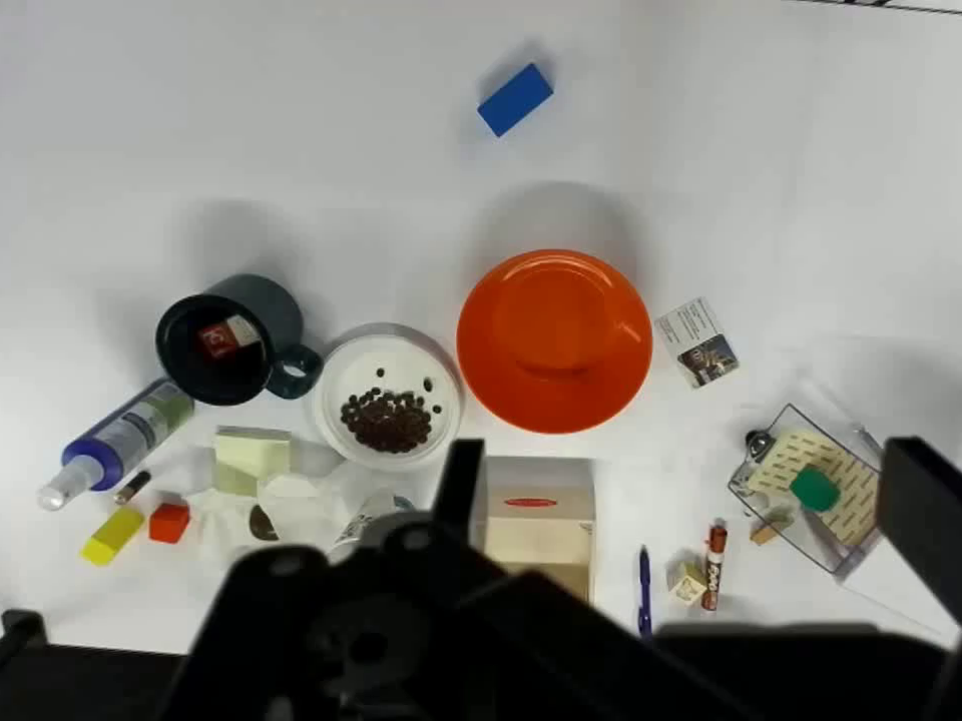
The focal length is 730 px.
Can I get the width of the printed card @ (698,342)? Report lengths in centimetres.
5.2 centimetres
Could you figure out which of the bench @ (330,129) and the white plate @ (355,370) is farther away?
The white plate
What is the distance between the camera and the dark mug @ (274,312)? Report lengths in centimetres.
65.6 centimetres
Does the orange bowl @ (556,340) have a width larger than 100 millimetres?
Yes
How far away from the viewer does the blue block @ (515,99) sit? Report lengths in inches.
23.2 inches
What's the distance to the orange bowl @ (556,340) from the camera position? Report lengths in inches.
27.6 inches
